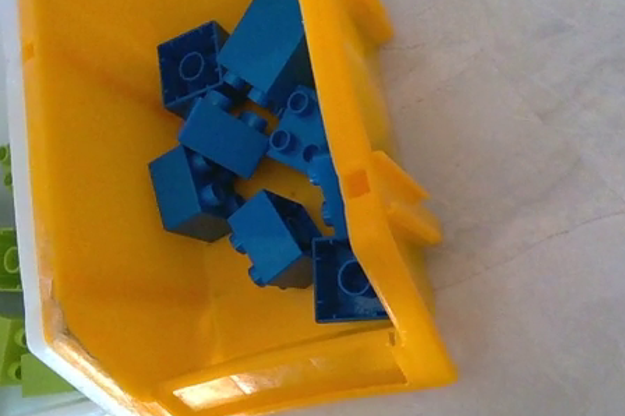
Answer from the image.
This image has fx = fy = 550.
If you had to point to where the orange-yellow bin at (158, 313) is, would you point right or left of centre?
Left.
Want the orange-yellow bin at (158, 313) closer to the image centre? Push it from which side, left or right?
Left.
